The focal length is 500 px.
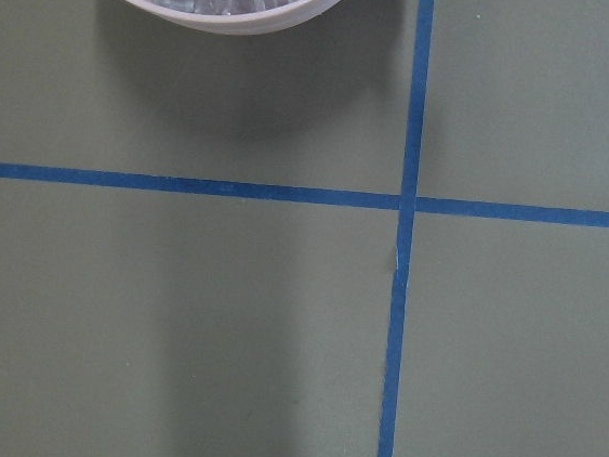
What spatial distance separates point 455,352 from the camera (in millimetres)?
331

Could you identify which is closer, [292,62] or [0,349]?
[292,62]

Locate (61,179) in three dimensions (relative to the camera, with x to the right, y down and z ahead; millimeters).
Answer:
(-166, -34, 345)

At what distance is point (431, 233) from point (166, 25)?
0.738ft

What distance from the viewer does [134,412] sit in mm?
348

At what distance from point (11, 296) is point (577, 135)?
396 millimetres

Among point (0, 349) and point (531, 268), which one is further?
point (0, 349)

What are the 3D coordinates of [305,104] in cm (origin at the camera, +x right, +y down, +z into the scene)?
(0.1, -8.2, 33.1)

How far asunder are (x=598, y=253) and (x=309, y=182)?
195 millimetres

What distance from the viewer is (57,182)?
1.133 ft

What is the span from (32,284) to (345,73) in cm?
25.7

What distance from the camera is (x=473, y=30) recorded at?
0.32 metres

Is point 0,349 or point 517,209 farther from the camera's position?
point 0,349

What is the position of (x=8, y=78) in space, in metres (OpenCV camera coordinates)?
(-0.202, -0.103, 0.344)

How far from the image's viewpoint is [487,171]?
32.5cm

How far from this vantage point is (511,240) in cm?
32.6

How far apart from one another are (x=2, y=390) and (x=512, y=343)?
1.147ft

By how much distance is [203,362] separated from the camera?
1.128 ft

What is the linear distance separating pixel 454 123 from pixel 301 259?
0.14 metres

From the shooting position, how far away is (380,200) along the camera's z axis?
1.084 ft

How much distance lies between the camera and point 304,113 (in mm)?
331
